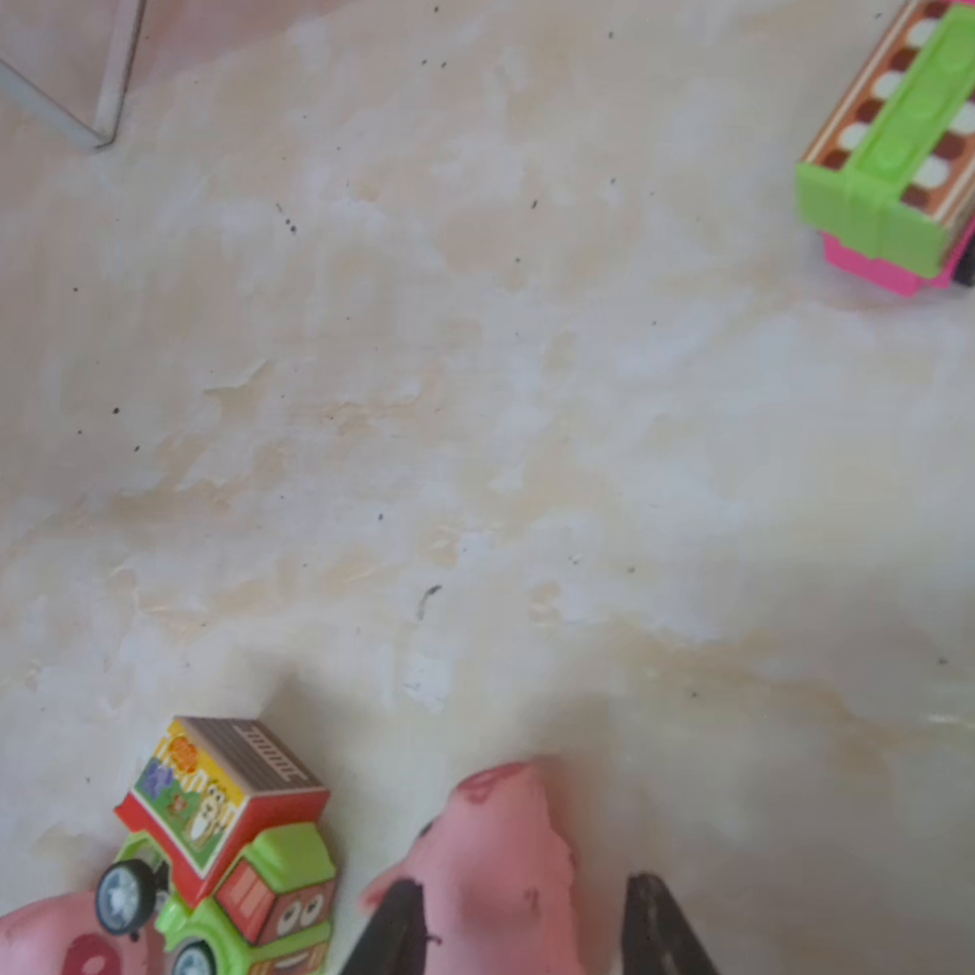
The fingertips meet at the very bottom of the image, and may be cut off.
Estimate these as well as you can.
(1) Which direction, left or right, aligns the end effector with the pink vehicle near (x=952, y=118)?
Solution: right
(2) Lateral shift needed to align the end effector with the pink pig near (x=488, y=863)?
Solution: left 0.4 centimeters
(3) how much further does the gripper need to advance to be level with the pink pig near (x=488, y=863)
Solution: 1.5 centimeters
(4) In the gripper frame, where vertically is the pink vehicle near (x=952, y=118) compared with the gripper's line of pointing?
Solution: up 9.2 centimeters
